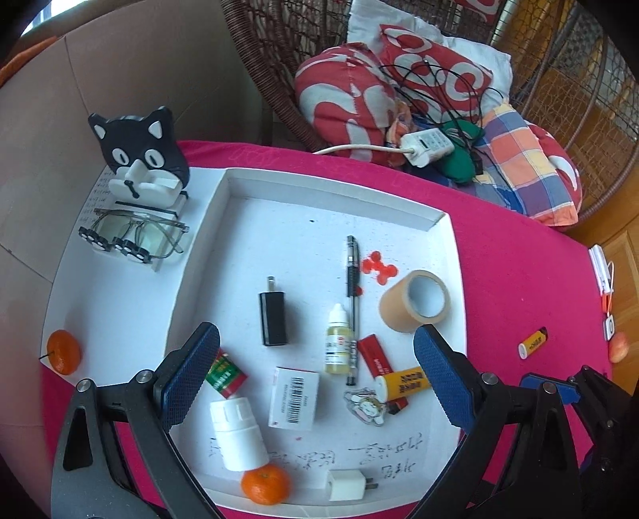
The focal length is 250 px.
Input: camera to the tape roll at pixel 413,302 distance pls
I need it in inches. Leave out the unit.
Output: 7.8
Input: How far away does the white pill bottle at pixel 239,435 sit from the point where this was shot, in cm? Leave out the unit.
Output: 13.7
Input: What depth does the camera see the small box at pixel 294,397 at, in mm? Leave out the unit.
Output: 158
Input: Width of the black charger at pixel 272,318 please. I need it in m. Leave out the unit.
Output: 0.020
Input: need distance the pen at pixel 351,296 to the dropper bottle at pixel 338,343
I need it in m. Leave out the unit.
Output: 0.050
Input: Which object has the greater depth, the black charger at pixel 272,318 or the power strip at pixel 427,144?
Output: power strip
